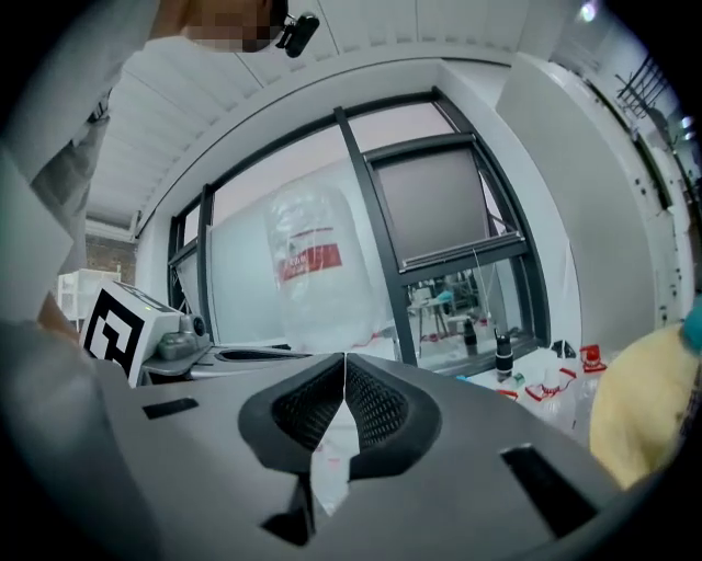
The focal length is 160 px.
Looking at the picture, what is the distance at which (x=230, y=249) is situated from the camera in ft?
4.386

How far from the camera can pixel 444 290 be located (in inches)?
39.93

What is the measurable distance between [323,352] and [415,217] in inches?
37.73

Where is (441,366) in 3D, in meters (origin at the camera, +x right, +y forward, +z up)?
(0.596, 0.911, -0.597)

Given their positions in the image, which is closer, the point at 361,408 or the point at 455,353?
the point at 361,408

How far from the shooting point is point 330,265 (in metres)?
0.372

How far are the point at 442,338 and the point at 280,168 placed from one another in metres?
1.919

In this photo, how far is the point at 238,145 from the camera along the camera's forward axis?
1.172 m

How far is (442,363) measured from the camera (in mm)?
941

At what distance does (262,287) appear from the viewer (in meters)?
1.199

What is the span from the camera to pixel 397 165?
3.319 ft

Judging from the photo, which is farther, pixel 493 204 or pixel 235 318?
pixel 235 318

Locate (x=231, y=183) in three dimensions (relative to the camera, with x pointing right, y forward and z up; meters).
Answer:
(-1.277, 1.455, 0.992)

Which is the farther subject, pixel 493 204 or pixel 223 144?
pixel 223 144

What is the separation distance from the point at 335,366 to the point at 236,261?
1.569 meters

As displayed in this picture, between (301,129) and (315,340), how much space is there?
5.753ft

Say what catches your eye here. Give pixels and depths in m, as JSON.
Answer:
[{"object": "bottle", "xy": [313, 274], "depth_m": 0.367}]

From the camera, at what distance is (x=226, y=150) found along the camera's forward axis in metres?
1.173
